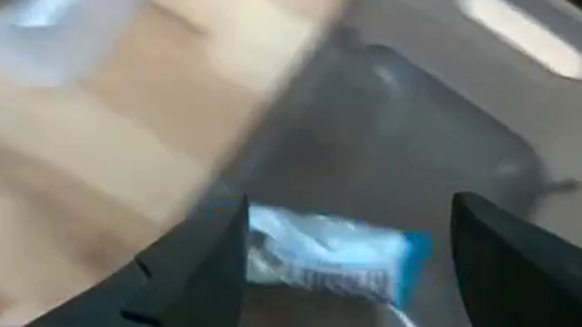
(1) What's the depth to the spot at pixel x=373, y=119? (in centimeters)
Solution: approx. 25.4 centimeters
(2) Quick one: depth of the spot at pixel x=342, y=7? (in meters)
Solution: approx. 0.265 meters
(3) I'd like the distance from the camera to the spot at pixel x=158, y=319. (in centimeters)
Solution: approx. 6.2 centimeters
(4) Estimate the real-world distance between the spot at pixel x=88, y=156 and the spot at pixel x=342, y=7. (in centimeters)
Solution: approx. 14.2 centimeters
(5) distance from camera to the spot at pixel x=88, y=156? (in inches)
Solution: approx. 9.5 inches
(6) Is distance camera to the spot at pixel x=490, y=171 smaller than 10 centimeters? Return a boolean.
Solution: false
